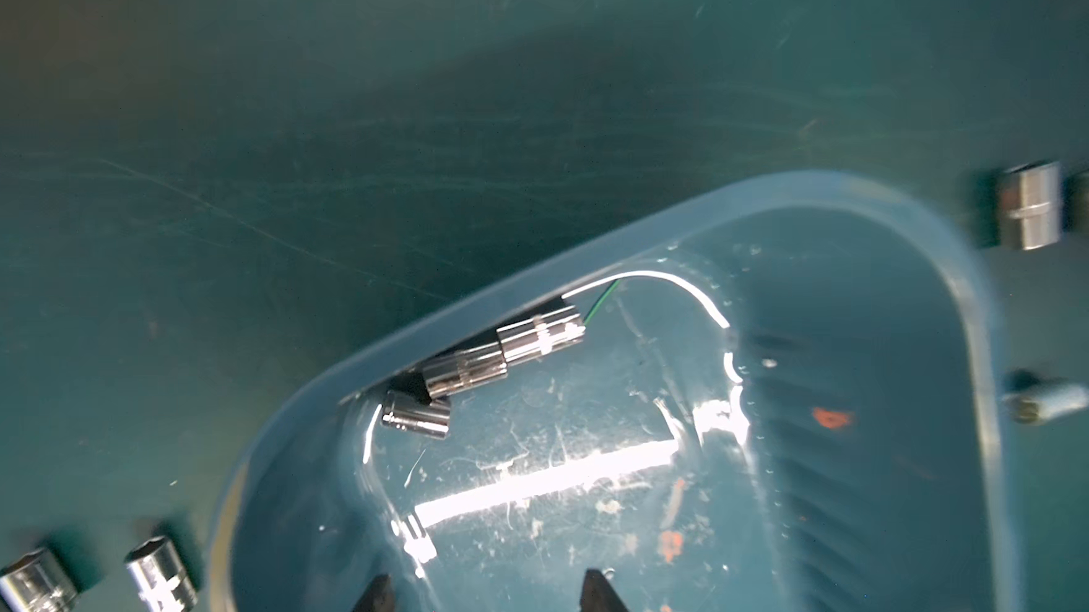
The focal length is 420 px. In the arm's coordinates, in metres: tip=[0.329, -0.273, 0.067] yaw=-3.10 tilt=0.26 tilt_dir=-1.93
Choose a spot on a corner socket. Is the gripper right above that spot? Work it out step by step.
Corner socket: at (416, 414)
Going straight down, the gripper lands at: (475, 448)
Error right in the picture ≈ -0.019 m
Error up in the picture ≈ 0.013 m
Picture right, in the arm's axes = (cos(yaw), sin(yaw)) = (cos(-3.10), sin(-3.10)) = (-0.999, -0.042)
Picture up, in the arm's axes = (-sin(yaw), cos(yaw)) = (0.042, -0.999)
Move = error right · picture right + error up · picture up = -0.019 · (-0.999, -0.042) + 0.013 · (0.042, -0.999) = (0.020, -0.012) m
Goal = tip + move = (0.329, -0.273) + (0.020, -0.012) = (0.349, -0.285) m
Distance to move = √(0.020² + (-0.012)²) = 0.023 m
Lined up (within 0.02 m)? 0.023 ≥ 0.02, so no
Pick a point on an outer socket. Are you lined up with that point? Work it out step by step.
Outer socket: at (538, 338)
Going straight down, the gripper lands at: (475, 448)
Error right in the picture ≈ 0.020 m
Error up in the picture ≈ 0.036 m
Picture right, in the arm's axes = (cos(yaw), sin(yaw)) = (cos(-3.10), sin(-3.10)) = (-0.999, -0.042)
Picture up, in the arm's axes = (-sin(yaw), cos(yaw)) = (0.042, -0.999)
Move = error right · picture right + error up · picture up = 0.020 · (-0.999, -0.042) + 0.036 · (0.042, -0.999) = (-0.018, -0.037) m
Goal = tip + move = (0.329, -0.273) + (-0.018, -0.037) = (0.311, -0.310) m
Distance to move = √((-0.018)² + (-0.037)²) = 0.041 m
Lined up (within 0.02 m)? 0.041 ≥ 0.02, so no
